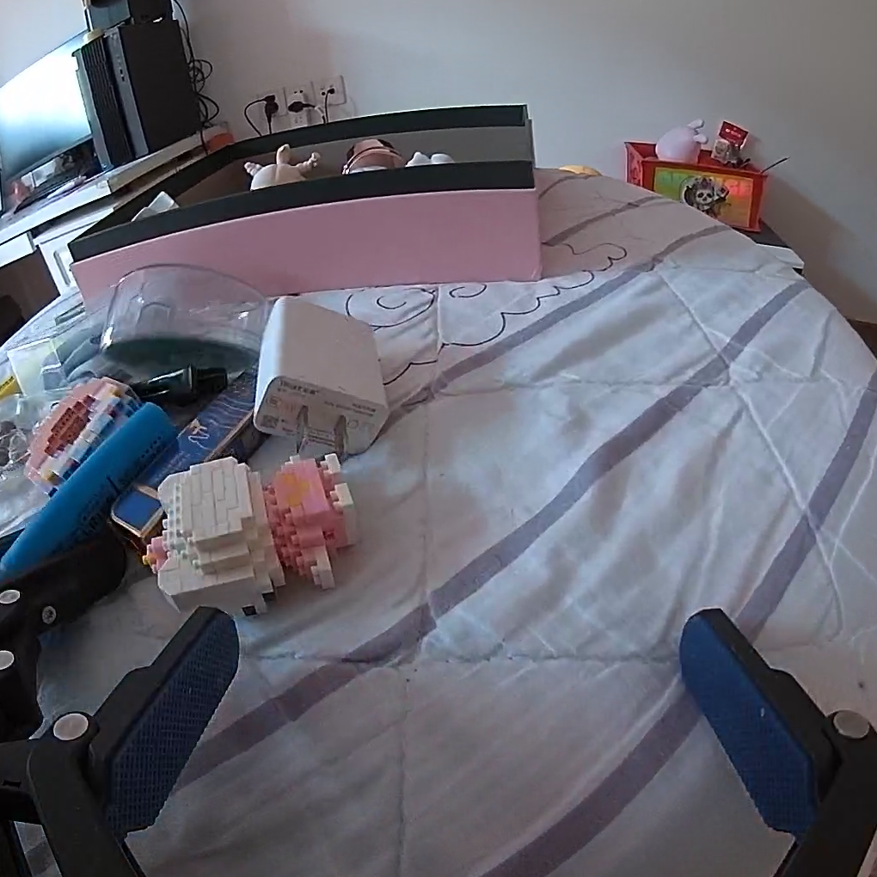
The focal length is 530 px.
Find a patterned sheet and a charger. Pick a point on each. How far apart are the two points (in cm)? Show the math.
Patterned sheet: at (457, 773), depth ≈ 9.2 cm
Charger: at (319, 385), depth ≈ 15.3 cm
Gap across the image ≈ 9.4 cm
Depth gap = 15.3 − 9.2 = 6.1 cm
Total distance = √(gap across the image² + depth gap²) = √(9.4² + 6.1²) = 11.2 cm
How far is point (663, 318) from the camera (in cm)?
20.3
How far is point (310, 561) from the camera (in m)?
0.124
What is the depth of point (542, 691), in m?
0.103
